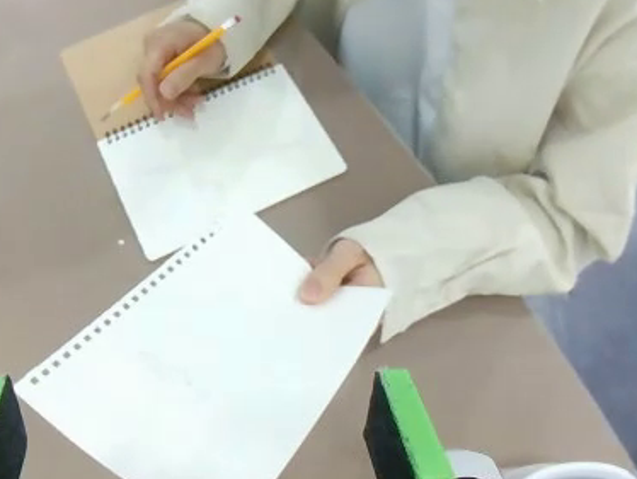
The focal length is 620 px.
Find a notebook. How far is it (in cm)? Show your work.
Pixel: (256, 149)
Edge pixels: (105, 158), (287, 73)
Apparent size = √((287 - 105)² + (158 - 73)²) = 201 px
Actual size ≈ 20.6 cm
Depth = focal length × actual size / apparent size = 620 × 20.6 / 201 = 63.5 cm
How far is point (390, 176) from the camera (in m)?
0.58
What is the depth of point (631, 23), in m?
0.37
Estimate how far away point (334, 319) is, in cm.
39.6
